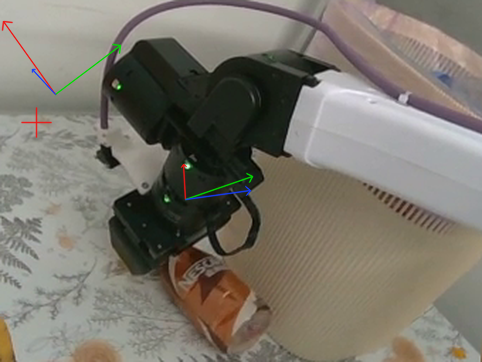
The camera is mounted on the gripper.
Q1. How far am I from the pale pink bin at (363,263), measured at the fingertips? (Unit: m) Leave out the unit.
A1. 0.418

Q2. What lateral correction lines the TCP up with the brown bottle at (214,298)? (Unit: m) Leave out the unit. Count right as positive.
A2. -0.025

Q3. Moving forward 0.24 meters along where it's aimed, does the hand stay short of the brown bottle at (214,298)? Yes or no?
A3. yes

